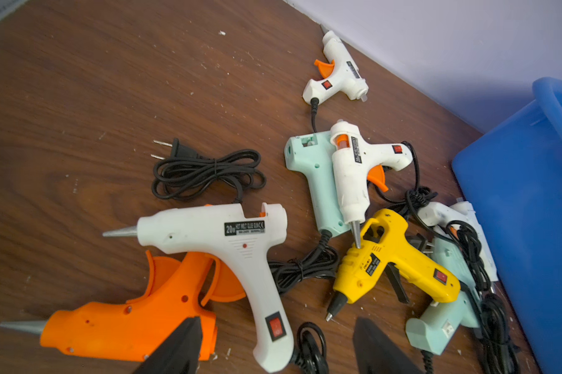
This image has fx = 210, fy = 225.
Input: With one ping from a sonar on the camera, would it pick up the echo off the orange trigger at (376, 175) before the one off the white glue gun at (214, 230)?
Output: No.
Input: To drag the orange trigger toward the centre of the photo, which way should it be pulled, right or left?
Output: Left.
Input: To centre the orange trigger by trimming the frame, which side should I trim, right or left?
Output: Left.
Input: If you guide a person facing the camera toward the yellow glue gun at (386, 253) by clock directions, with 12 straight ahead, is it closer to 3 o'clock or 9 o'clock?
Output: 9 o'clock.
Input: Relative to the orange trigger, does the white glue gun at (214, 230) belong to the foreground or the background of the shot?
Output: The foreground.
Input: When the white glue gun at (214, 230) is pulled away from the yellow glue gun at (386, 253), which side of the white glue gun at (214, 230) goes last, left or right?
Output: Right.
